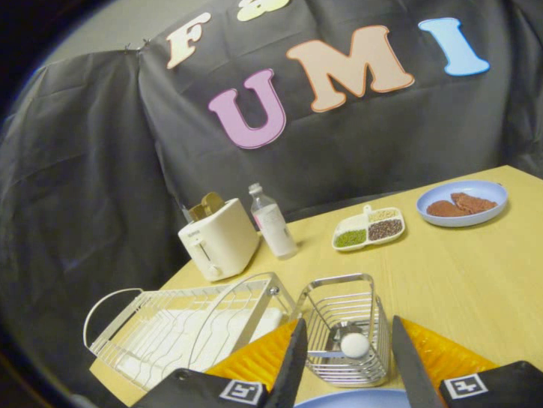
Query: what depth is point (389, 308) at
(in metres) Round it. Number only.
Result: 0.27
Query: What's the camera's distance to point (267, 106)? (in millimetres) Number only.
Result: 812
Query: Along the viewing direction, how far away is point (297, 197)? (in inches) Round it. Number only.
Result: 35
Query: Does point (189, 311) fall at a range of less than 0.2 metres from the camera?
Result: Nope
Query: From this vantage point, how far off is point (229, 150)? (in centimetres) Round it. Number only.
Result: 93
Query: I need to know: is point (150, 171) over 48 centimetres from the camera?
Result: Yep
